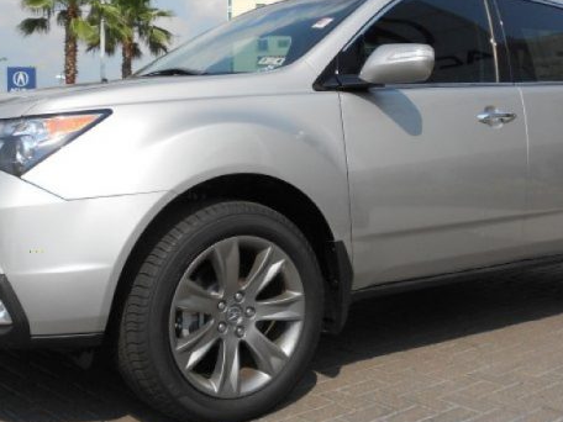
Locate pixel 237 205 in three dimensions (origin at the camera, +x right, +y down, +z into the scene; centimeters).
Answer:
(-17, -2, 291)

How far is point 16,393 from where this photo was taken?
330cm

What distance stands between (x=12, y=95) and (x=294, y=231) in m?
1.24

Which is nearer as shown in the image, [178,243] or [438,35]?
[178,243]

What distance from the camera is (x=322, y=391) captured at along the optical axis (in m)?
3.32

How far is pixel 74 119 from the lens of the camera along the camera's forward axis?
265cm

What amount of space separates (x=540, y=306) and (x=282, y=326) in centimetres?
245

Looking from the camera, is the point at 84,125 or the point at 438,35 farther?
the point at 438,35

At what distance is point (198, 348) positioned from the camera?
2822 millimetres

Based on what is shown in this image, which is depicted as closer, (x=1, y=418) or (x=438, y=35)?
(x=1, y=418)

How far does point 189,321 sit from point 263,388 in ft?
1.34

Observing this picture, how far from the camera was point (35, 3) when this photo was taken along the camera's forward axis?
97.6 ft

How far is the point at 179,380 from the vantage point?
276 cm

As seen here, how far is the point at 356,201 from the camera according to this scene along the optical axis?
10.6 ft

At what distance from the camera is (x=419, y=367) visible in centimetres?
367

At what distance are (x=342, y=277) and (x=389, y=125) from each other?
696 mm

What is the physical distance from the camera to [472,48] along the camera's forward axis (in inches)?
152

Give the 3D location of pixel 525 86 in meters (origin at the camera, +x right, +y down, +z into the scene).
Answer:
(1.26, -0.64, 3.98)

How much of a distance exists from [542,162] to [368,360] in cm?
135

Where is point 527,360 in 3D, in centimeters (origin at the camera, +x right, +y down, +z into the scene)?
(119, 72, 376)

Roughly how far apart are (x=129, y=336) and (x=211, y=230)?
470 millimetres
